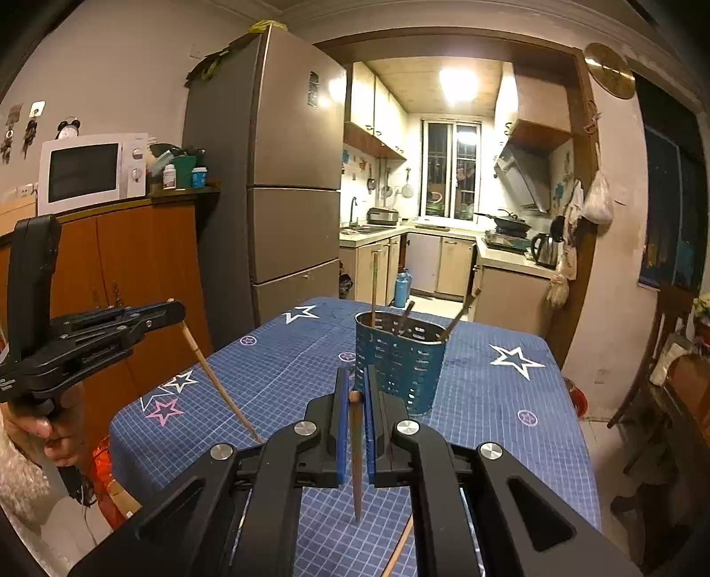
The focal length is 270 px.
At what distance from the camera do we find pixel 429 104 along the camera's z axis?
2489mm

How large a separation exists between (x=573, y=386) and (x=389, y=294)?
6.273 ft

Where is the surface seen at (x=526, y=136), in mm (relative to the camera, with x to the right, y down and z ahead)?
(1178, -1130, 1332)

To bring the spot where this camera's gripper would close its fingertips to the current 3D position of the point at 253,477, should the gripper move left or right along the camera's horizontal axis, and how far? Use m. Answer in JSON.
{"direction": "left", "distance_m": 0.030}

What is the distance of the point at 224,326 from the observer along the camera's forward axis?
1.113 metres

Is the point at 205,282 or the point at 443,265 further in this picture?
the point at 443,265

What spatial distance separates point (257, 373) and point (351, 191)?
8.399 ft

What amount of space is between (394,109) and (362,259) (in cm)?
189.3

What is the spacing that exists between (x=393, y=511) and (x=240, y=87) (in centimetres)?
126.2

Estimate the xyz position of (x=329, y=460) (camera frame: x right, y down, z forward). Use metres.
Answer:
(-0.007, 0.045, 0.069)

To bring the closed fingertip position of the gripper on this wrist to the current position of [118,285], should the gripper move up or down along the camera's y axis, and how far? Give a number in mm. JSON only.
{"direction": "up", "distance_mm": 91}

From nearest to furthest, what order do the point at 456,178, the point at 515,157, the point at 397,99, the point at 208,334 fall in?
the point at 208,334 → the point at 515,157 → the point at 397,99 → the point at 456,178

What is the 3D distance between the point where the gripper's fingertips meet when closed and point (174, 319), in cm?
16.1

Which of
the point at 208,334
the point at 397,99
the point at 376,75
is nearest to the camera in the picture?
the point at 208,334

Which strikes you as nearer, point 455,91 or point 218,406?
point 218,406

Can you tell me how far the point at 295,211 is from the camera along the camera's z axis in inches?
40.48

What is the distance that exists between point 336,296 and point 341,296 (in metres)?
0.430

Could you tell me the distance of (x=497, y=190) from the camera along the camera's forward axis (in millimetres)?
2828

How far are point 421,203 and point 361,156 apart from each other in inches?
41.13

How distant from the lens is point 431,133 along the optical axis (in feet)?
9.705

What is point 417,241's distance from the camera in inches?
118.12

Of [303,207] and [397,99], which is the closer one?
[303,207]

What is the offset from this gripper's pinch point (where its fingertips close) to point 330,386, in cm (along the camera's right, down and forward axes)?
(-4.4, 12.1, 36.3)

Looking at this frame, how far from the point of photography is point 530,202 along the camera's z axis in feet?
6.101

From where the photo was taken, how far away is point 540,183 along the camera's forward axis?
5.248 ft

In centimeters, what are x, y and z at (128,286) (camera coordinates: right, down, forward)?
(-74.8, -5.5, 68.2)

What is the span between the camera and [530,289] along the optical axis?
1370mm
